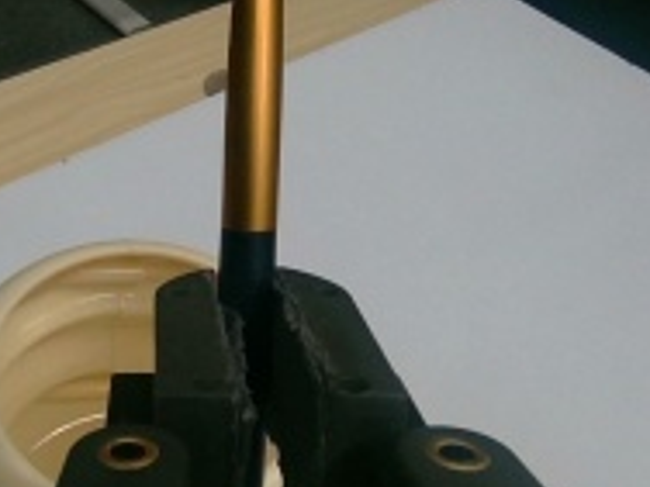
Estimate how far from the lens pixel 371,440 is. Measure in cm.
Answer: Roughly 7.8 cm
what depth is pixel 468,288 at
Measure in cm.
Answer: Roughly 38.4 cm
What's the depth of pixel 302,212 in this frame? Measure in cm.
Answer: Roughly 38.9 cm
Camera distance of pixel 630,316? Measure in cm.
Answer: Roughly 40.2 cm
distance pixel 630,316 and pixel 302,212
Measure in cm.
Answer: Roughly 16.9 cm
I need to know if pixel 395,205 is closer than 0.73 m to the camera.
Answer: Yes
